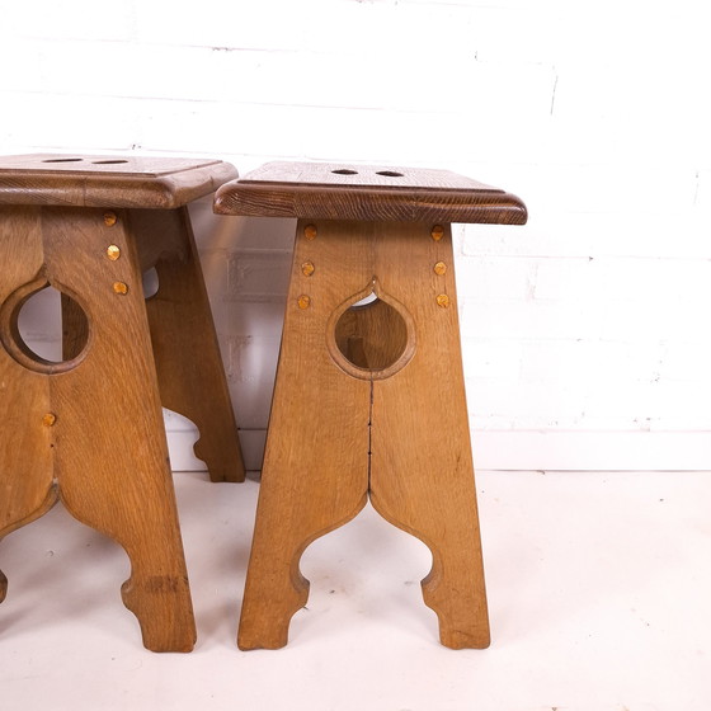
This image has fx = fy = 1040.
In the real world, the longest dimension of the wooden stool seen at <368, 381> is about 46cm.
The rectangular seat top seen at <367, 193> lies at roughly 91cm from the camera.
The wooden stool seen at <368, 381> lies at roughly 100cm from the camera.
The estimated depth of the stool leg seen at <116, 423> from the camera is 100cm.
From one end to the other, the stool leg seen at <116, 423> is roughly 42cm.
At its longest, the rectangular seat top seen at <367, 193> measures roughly 27cm.
